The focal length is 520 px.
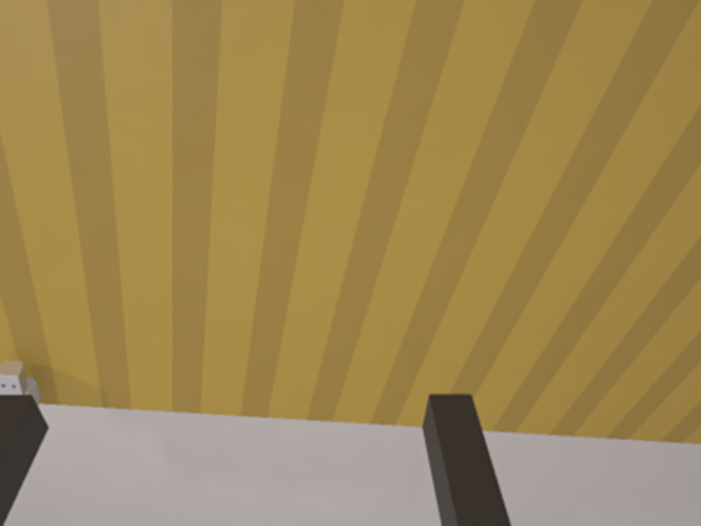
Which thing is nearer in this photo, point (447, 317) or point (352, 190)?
point (352, 190)

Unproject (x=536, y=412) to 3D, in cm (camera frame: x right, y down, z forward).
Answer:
(8.1, 6.6, 23.4)

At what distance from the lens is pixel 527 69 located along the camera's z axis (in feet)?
0.452

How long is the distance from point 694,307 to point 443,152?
0.122 metres

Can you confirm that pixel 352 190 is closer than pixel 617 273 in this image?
Yes

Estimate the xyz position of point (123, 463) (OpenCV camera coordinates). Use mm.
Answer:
(-649, 574, 1429)

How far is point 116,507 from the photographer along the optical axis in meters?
1.573

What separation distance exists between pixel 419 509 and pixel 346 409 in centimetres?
171.1

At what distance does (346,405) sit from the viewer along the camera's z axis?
8.61 inches

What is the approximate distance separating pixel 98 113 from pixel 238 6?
0.046 meters

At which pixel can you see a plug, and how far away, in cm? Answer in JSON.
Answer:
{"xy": [15, 380], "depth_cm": 17.6}

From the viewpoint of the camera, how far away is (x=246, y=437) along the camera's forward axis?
140.3 cm

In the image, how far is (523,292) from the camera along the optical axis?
0.188m

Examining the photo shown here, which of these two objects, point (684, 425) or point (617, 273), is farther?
point (684, 425)

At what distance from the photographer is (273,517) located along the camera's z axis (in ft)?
5.567

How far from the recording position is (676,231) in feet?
0.582

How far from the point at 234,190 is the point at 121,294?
57 mm

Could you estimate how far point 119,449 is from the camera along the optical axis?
138.4 cm
